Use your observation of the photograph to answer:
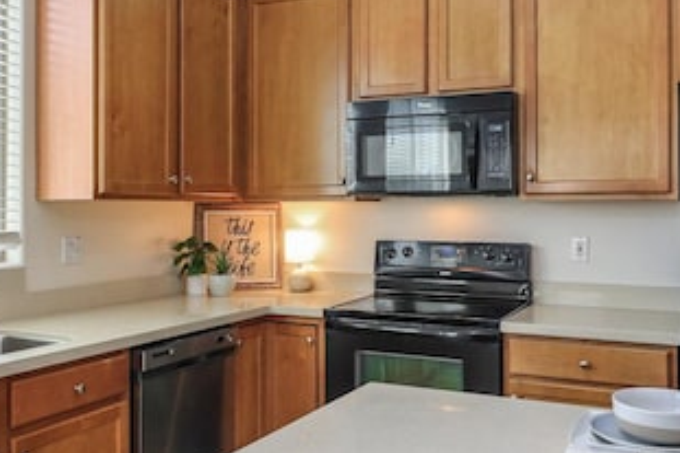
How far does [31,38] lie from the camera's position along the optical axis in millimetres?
2763

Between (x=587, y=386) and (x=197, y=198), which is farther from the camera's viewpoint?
(x=197, y=198)

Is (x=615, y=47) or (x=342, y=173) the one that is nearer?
(x=615, y=47)

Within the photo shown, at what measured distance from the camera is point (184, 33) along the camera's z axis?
312cm

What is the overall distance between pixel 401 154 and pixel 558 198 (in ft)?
2.15

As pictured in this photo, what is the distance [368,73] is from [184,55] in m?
0.79

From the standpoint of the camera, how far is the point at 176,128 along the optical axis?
309 cm

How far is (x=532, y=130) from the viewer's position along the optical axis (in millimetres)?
2998

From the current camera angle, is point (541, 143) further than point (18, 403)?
Yes

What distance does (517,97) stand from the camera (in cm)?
301

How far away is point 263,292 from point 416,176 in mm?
951

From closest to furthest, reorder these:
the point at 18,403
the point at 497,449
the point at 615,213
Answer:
the point at 497,449 < the point at 18,403 < the point at 615,213

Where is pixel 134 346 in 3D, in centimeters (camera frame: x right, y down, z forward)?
(-67, 39, 249)

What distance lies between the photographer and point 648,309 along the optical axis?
309 centimetres

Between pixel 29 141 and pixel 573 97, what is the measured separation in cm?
204

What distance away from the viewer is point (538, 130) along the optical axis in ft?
9.79

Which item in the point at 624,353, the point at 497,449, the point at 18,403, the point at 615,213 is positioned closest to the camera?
the point at 497,449

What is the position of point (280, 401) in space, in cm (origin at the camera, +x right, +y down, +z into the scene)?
(-24, 72, 315)

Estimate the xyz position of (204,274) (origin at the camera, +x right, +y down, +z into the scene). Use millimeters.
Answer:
(-623, 219, 3489)

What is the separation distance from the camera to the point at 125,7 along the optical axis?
277 centimetres

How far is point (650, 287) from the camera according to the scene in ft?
10.2

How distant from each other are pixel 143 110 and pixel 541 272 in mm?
1791

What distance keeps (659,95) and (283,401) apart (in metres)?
1.86
